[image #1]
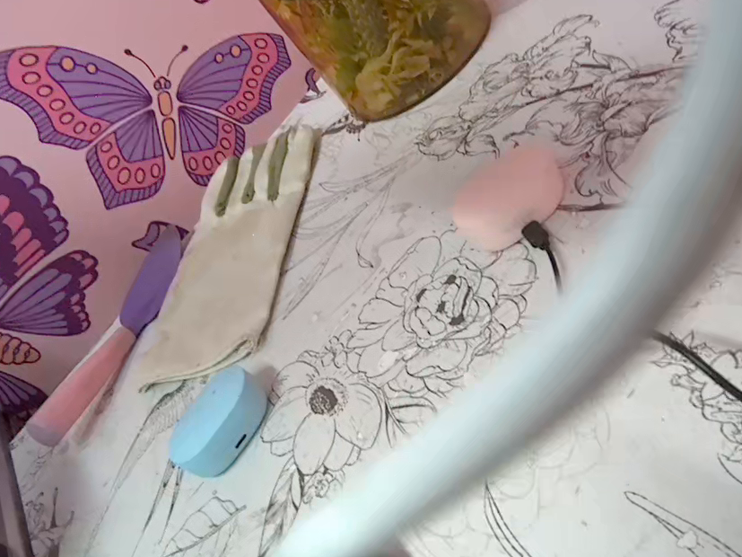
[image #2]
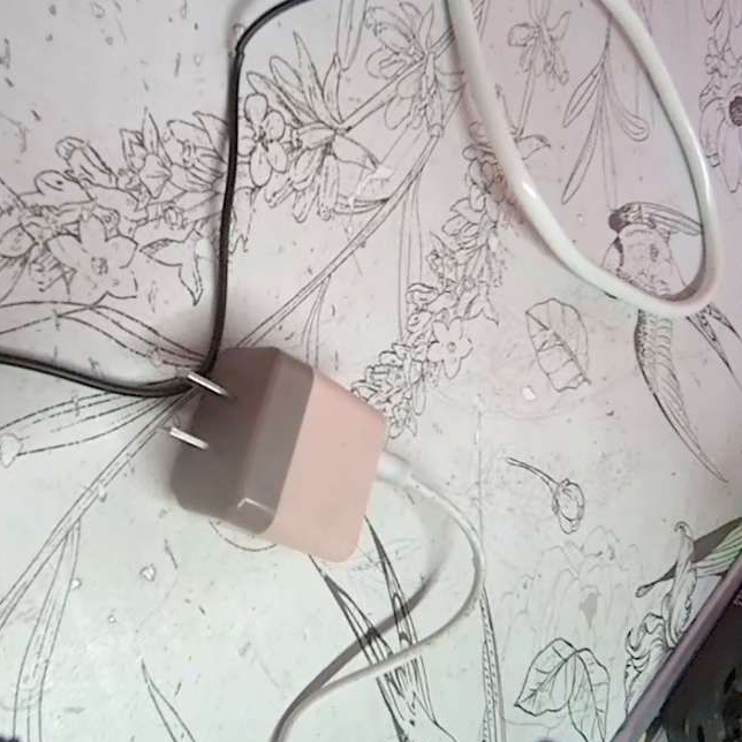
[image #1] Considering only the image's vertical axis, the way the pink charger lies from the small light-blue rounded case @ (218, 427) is up.
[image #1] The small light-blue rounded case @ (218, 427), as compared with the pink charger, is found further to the left in the image.
